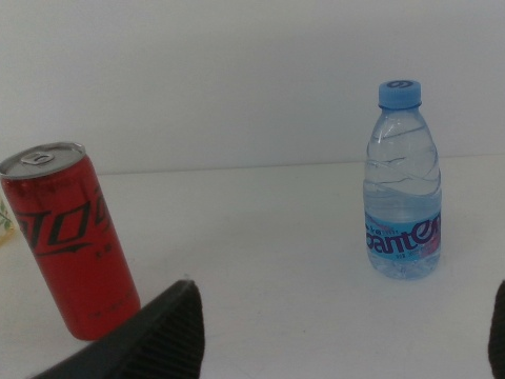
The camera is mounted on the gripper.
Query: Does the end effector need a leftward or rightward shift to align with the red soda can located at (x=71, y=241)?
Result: left
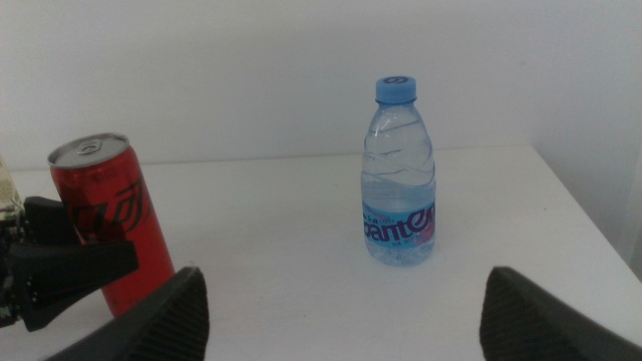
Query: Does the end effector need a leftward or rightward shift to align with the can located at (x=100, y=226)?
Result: left
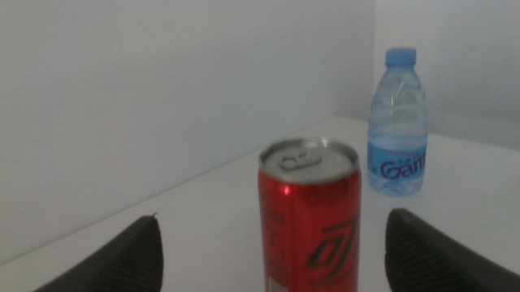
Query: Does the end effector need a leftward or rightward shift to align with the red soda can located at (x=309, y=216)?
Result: right
